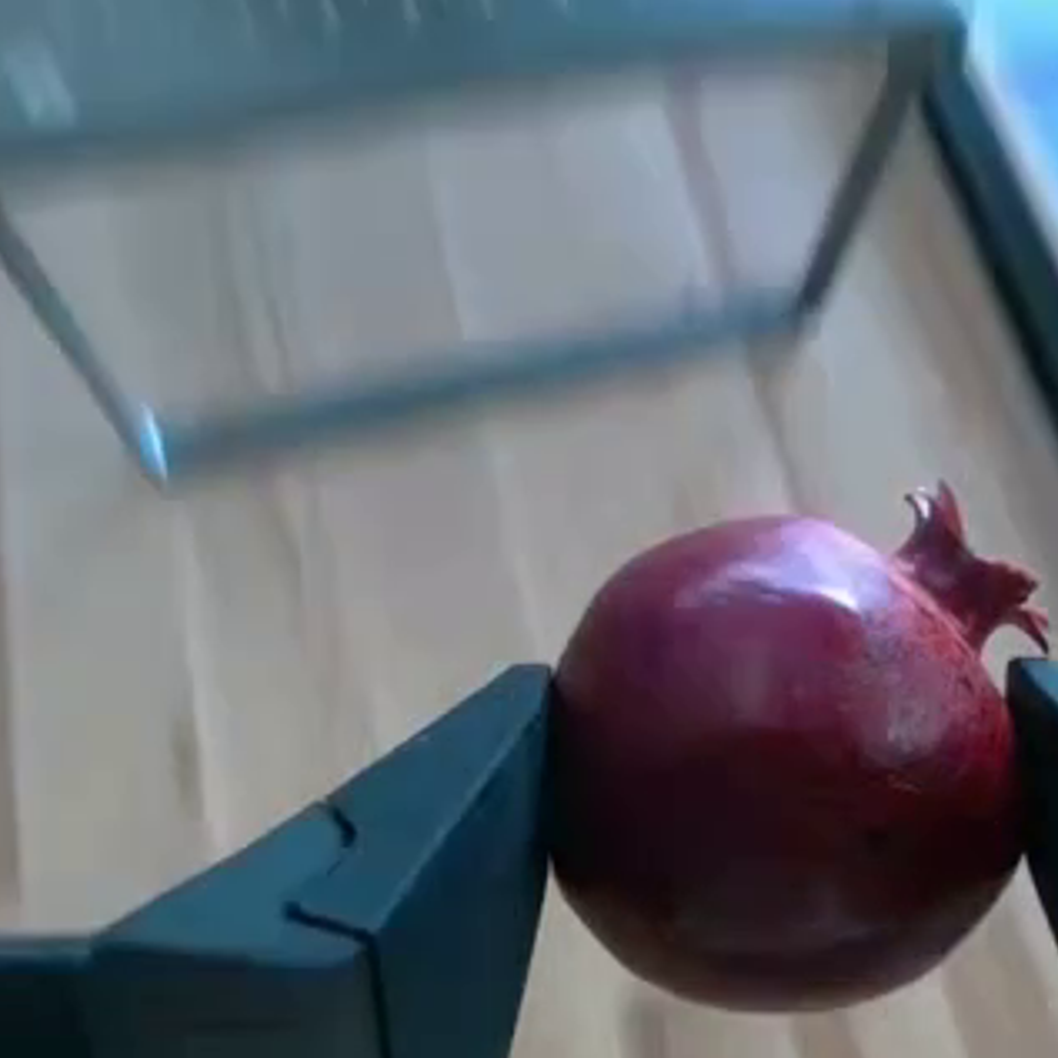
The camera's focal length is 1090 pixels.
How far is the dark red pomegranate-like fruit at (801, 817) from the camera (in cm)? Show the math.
True size ~ 4.3 cm
Endpoints: (787, 519), (810, 1006)
Size in the image = sqrt((810 - 787)**2 + (1006 - 519)**2) = 488 px
Depth = focal length * true size / size in the image = 1090 * 4.3 / 488 = 9.6 cm
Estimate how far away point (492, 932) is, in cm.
7.9
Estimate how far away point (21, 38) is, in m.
0.197
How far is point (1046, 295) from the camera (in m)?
0.367
